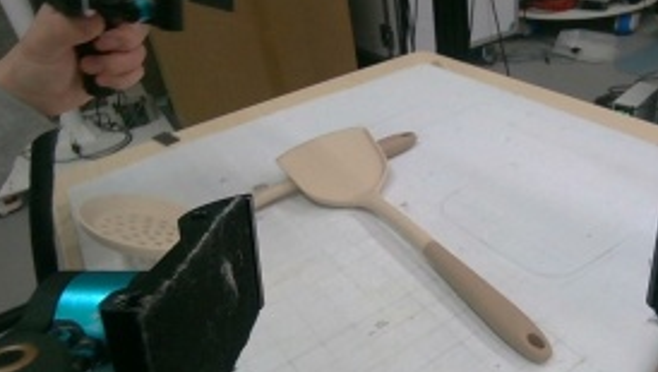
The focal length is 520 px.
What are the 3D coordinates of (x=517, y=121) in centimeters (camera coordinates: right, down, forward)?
(21.4, -7.4, 57.2)

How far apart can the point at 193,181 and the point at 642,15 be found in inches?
118.51

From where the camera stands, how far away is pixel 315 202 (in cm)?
50.1

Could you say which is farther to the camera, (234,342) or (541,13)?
(541,13)

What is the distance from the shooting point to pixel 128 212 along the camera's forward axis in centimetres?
46.6

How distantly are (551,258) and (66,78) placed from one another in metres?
0.395

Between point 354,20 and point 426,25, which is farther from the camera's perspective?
point 354,20

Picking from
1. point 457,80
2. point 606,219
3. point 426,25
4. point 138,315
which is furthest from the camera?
point 426,25

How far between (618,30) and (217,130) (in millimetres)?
2592

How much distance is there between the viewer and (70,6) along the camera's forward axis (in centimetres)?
37.8

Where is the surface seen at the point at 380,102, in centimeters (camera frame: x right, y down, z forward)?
(6.9, -10.9, 68.4)

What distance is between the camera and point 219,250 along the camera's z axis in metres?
0.084

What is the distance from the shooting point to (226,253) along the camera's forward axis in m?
0.086

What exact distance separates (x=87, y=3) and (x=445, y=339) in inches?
12.71

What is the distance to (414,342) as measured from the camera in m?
0.333

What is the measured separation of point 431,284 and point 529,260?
77 mm

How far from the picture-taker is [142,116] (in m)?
2.279

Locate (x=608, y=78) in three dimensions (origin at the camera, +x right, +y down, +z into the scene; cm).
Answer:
(121.1, -47.1, 213.1)

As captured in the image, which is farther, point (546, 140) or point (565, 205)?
point (546, 140)

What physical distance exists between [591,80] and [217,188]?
2.069m

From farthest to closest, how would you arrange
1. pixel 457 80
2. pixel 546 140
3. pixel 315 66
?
pixel 315 66
pixel 457 80
pixel 546 140

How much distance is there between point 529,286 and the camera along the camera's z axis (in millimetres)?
352

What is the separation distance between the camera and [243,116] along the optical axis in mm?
735
